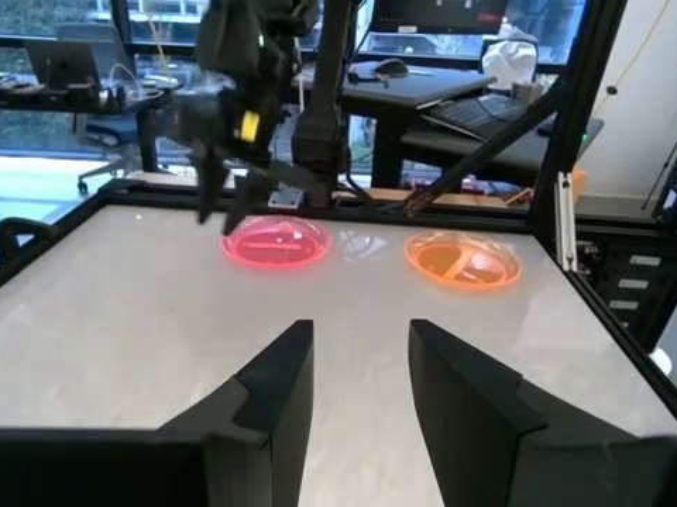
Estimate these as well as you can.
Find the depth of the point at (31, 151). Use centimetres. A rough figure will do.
Roughly 309 centimetres.
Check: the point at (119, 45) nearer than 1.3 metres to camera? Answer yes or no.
No.
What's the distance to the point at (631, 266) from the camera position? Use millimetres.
Roughly 775 millimetres.
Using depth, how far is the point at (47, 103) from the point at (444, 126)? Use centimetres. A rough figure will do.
Roughly 168 centimetres.
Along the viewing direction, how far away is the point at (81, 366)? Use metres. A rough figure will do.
Roughly 0.42 metres.
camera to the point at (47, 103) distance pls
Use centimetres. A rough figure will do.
Roughly 184 centimetres.
